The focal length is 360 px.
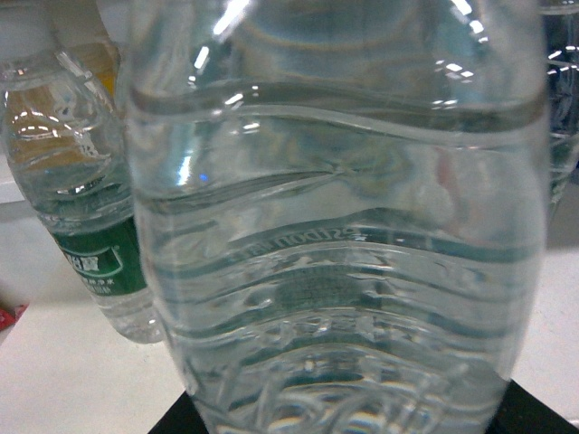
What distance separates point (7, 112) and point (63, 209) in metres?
0.05

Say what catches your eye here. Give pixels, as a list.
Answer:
- water bottle (335, 253)

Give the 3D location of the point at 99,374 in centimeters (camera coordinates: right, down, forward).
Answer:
(-14.4, 10.9, 26.5)

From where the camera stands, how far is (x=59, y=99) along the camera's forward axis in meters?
0.18

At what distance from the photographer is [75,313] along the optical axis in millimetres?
315

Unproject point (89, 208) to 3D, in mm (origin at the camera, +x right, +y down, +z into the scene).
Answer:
(-113, -10, 197)

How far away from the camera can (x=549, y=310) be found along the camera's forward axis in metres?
0.27

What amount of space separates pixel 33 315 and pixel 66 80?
9.38 inches

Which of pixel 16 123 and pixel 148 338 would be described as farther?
pixel 148 338

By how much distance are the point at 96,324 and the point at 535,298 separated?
13.82 inches

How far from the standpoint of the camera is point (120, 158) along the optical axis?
19.5cm

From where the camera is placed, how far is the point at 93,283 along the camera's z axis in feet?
0.76

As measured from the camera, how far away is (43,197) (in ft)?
0.63

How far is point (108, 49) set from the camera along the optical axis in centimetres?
23.4

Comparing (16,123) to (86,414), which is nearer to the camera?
(16,123)

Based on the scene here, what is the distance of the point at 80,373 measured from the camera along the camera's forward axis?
0.27 metres

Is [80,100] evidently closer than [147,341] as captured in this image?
Yes

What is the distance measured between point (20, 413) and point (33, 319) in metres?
0.09
